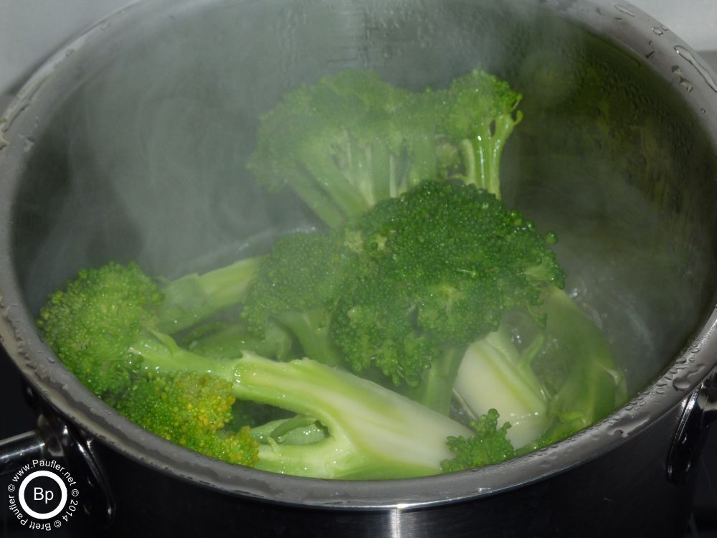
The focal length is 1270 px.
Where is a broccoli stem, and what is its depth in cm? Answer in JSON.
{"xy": [337, 405], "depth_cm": 33.9}
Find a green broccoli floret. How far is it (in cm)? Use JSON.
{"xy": [211, 389], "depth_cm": 33.0}
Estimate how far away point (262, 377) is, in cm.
33.9
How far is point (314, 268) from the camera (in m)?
0.360
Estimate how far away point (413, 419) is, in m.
0.344
